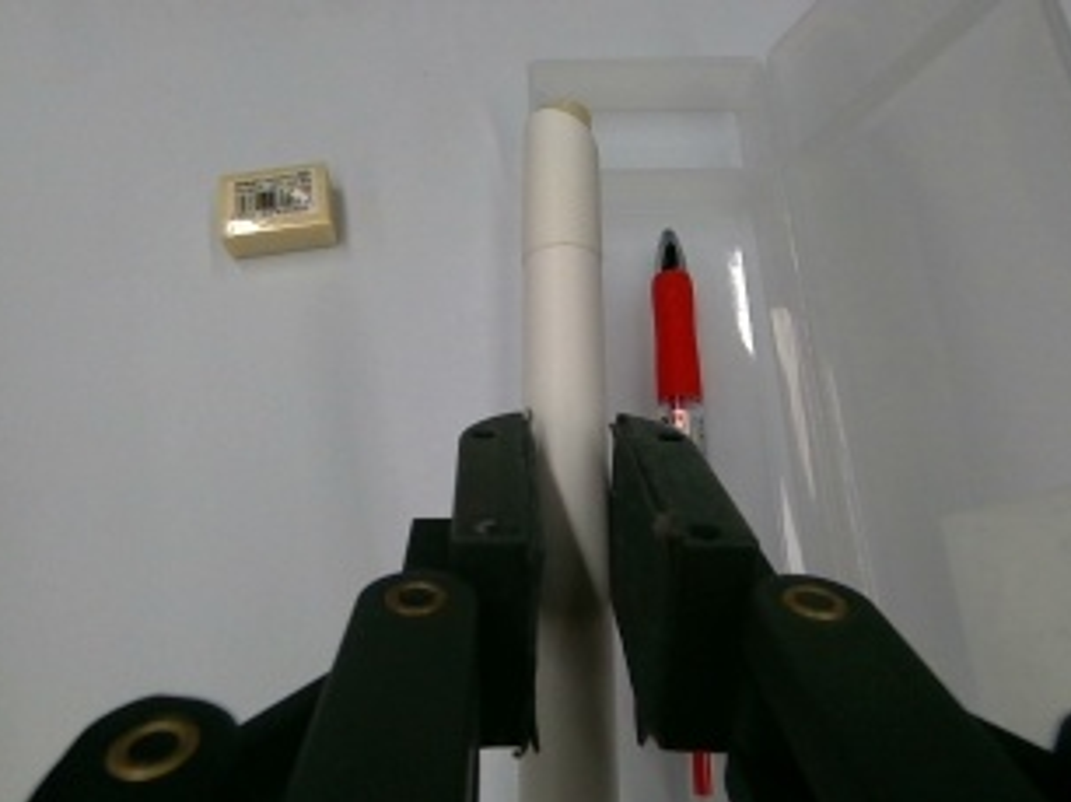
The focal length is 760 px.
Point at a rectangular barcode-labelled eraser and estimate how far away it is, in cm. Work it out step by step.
Pixel: (274, 201)
Edge pixels: (222, 217), (330, 204)
Size in pixels = sqrt((330 - 222)**2 + (217 - 204)**2) = 109 px
Actual size ~ 3.2 cm
Distance = focal length * actual size / size in pixels = 760 * 3.2 / 109 = 22.3 cm
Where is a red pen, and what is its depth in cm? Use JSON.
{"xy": [677, 344], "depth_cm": 20.4}
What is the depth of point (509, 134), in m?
0.246
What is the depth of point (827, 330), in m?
0.212
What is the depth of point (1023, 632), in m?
0.142
